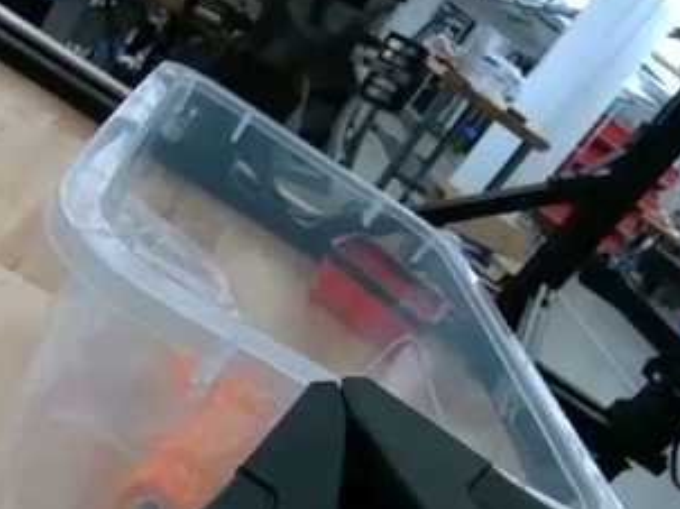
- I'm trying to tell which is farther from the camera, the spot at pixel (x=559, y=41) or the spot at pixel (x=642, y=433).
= spot at pixel (x=559, y=41)
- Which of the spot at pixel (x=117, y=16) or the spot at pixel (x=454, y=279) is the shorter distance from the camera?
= spot at pixel (x=454, y=279)
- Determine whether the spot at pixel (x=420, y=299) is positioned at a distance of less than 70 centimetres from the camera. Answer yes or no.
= Yes
